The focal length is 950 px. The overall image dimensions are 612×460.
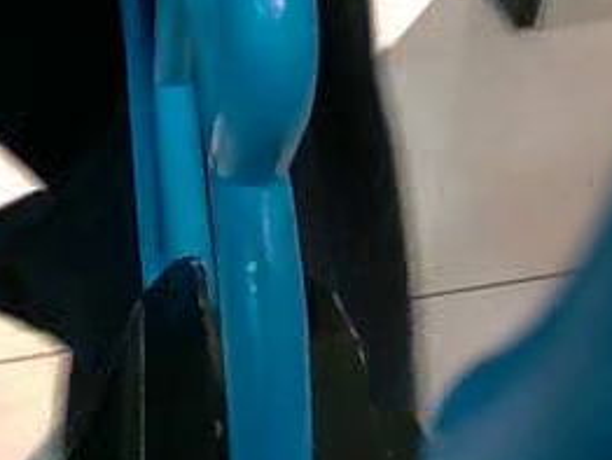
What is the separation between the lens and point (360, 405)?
0.279 feet

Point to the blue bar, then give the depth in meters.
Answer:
[253, 288], 0.068 meters

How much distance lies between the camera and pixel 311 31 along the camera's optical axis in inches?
2.54

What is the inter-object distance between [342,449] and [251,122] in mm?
30

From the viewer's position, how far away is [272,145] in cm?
6.5

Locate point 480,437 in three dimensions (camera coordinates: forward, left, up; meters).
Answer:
(0.083, -0.014, -0.017)

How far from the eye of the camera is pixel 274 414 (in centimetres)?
6.9

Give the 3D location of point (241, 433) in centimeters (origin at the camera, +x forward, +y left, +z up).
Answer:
(6.9, 0.5, -1.4)

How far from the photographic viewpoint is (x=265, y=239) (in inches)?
2.68

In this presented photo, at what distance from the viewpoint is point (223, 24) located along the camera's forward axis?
0.063m

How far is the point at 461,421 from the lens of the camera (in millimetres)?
86

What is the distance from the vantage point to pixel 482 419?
0.085 m
